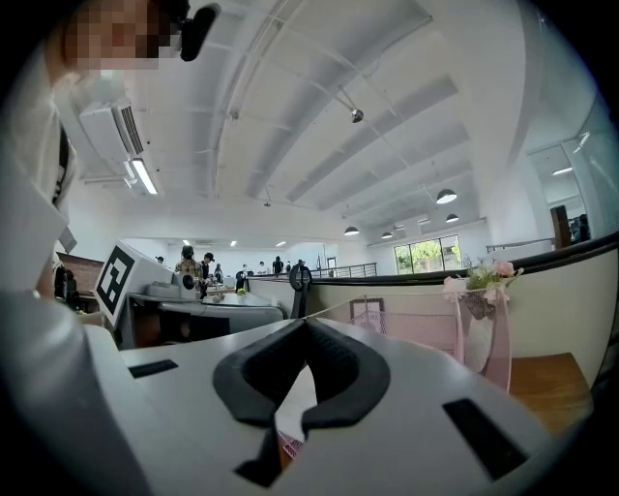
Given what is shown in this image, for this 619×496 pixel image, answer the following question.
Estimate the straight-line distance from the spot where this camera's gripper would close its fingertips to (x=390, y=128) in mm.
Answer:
3682

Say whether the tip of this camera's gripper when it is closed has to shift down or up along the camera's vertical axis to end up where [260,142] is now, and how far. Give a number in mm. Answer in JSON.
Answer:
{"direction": "up", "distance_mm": 2220}

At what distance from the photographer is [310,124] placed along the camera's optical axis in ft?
7.132

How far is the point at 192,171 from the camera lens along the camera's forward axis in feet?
9.310

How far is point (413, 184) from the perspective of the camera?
3.996 m

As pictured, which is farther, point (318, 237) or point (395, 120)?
point (318, 237)

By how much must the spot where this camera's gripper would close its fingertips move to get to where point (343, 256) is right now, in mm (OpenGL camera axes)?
(1490, -371, -5698)

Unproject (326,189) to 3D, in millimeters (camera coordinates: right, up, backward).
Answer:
(648, 1899, -4723)

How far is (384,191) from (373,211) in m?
1.216

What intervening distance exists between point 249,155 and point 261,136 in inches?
24.78

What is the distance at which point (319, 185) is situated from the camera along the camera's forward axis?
4.464 meters

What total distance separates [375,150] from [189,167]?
452.2 cm

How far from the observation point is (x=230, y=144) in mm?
2462

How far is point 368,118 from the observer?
2194 mm

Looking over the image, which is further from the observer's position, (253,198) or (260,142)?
(253,198)

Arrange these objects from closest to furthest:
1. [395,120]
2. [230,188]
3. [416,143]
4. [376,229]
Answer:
[395,120], [416,143], [230,188], [376,229]

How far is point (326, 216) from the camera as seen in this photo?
580.0 cm

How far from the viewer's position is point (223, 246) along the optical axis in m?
4.746

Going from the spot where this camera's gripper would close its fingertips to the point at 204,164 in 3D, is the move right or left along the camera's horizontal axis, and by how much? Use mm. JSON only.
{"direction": "left", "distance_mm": 2372}

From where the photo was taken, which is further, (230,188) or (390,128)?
(230,188)

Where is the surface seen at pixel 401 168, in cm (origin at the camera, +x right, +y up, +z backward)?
(266.4, 218.5, -341.4)

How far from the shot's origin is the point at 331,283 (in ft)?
2.987

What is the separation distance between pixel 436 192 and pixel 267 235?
616.8 cm

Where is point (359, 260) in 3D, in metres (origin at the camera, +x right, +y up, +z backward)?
(2.221, -0.612, -6.013)

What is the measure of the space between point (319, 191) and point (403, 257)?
4682mm

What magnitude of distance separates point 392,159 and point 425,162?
0.932 metres

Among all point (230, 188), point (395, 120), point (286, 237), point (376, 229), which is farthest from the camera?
point (376, 229)
